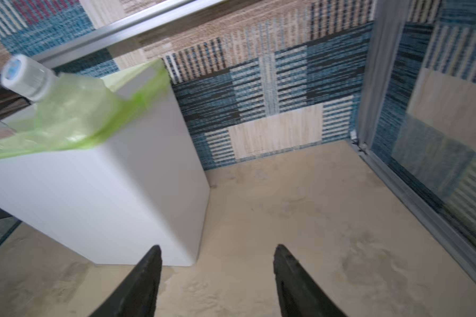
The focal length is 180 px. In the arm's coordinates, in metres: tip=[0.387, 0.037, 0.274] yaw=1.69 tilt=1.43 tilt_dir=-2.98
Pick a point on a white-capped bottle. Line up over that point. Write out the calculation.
White-capped bottle: pixel (25, 77)
Spot straight below the gripper: below the picture
Error right in the picture ≈ -0.132 m
Error up in the picture ≈ 0.103 m
Picture right, in the arm's axes = (cos(yaw), sin(yaw)) = (cos(1.69), sin(1.69)) = (-0.119, 0.993)
Picture up, in the arm's axes = (-sin(yaw), cos(yaw)) = (-0.993, -0.119)
Move = error right · picture right + error up · picture up = -0.132 · (-0.119, 0.993) + 0.103 · (-0.993, -0.119) = (-0.087, -0.143) m
Goal = tip + move = (0.387, 0.037) + (-0.087, -0.143) = (0.300, -0.106) m
Distance to move = √((-0.087)² + (-0.143)²) = 0.167 m
Lined up before the move (within 0.02 m)? 0.167 ≥ 0.02, so no
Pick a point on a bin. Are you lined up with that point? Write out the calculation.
Bin: pixel (104, 187)
Spot straight below the gripper: below the picture
Error right in the picture ≈ -0.149 m
Error up in the picture ≈ 0.110 m
Picture right, in the arm's axes = (cos(yaw), sin(yaw)) = (cos(1.69), sin(1.69)) = (-0.119, 0.993)
Picture up, in the arm's axes = (-sin(yaw), cos(yaw)) = (-0.993, -0.119)
Move = error right · picture right + error up · picture up = -0.149 · (-0.119, 0.993) + 0.110 · (-0.993, -0.119) = (-0.091, -0.161) m
Goal = tip + move = (0.387, 0.037) + (-0.091, -0.161) = (0.296, -0.124) m
Distance to move = √((-0.091)² + (-0.161)²) = 0.185 m
Lined up (within 0.02 m)? 0.185 ≥ 0.02, so no
